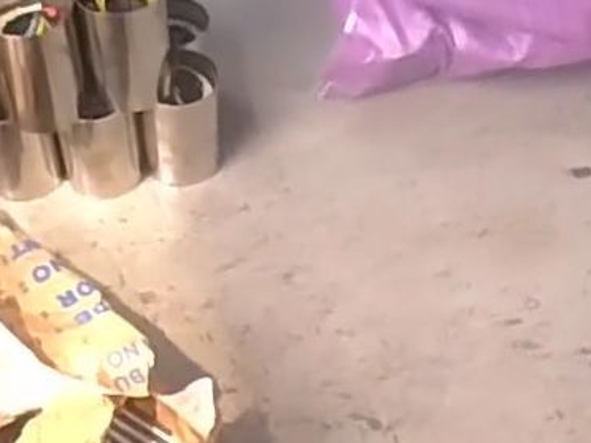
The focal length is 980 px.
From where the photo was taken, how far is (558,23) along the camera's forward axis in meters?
1.118

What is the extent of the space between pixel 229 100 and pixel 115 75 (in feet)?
0.767

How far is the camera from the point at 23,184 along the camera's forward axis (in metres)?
1.084

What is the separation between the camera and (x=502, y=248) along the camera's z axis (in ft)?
3.588

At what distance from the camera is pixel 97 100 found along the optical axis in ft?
3.322

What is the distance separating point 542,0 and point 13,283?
2.122 ft

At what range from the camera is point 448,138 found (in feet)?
4.017

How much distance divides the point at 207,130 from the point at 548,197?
1.294ft

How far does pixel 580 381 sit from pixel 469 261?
178 mm

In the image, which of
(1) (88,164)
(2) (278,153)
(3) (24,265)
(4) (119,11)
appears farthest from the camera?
(2) (278,153)

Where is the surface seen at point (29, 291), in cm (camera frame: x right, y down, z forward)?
(-23.6, 6.2, 85.5)

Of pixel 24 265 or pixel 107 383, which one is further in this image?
pixel 24 265

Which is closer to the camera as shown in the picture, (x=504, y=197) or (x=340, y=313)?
(x=340, y=313)

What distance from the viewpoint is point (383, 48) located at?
3.758 feet

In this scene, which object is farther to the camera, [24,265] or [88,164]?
[88,164]

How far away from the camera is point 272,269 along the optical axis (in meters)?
1.053

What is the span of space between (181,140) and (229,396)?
303 millimetres

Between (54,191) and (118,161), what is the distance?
9.1 centimetres

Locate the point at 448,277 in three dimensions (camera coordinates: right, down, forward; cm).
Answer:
(16.3, 6.0, 106.5)

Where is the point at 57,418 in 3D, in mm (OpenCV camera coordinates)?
(-184, 153, 747)

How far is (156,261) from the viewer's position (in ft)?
3.435

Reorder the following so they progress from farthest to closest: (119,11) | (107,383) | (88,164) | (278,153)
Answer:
(278,153)
(88,164)
(119,11)
(107,383)

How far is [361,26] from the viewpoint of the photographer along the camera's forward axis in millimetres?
1151
